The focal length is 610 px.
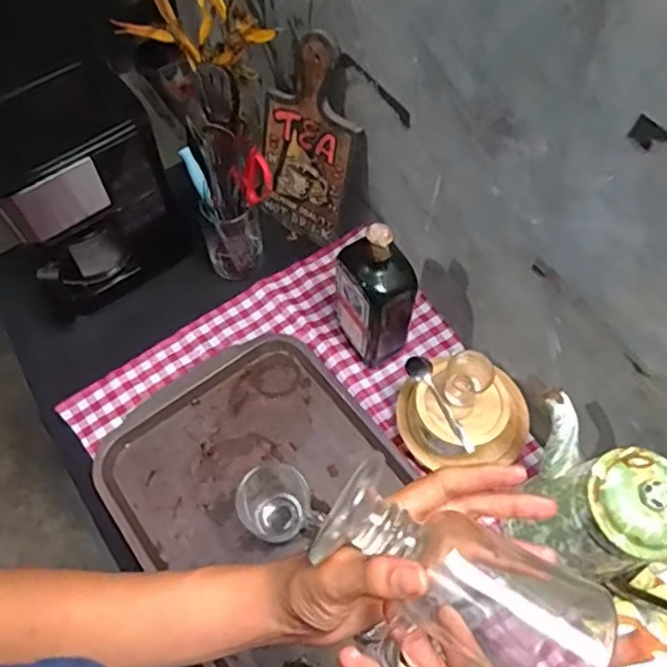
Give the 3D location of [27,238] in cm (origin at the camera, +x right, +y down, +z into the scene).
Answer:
(-35.3, -11.0, 70.8)

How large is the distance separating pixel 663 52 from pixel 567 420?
1.077ft

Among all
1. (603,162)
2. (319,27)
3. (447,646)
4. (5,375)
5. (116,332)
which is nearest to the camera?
(447,646)

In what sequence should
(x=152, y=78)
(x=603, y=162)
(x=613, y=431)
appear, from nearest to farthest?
(x=603, y=162) → (x=613, y=431) → (x=152, y=78)

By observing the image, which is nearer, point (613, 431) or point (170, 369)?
point (613, 431)

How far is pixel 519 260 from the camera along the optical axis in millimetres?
643

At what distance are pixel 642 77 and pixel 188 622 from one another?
17.72 inches

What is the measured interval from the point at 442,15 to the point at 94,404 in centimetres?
59.6

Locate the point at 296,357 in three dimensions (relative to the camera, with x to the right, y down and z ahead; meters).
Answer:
(-0.049, 0.033, 0.820)

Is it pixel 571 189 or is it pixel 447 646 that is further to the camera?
pixel 571 189

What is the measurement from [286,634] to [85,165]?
20.57 inches

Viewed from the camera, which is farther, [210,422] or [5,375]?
[5,375]

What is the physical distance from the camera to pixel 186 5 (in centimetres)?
122.2

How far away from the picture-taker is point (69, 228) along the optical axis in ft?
2.375

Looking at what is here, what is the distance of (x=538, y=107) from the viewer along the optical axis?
1.657ft

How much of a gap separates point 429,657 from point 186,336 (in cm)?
59.0

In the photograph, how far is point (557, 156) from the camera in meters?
0.507

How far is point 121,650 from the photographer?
358 mm

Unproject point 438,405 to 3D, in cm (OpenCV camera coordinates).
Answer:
(11.6, 7.9, 67.6)

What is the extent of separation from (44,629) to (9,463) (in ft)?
4.314

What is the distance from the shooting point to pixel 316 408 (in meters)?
0.779

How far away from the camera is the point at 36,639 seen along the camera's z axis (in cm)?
35.4

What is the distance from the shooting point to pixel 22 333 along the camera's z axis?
0.827 metres
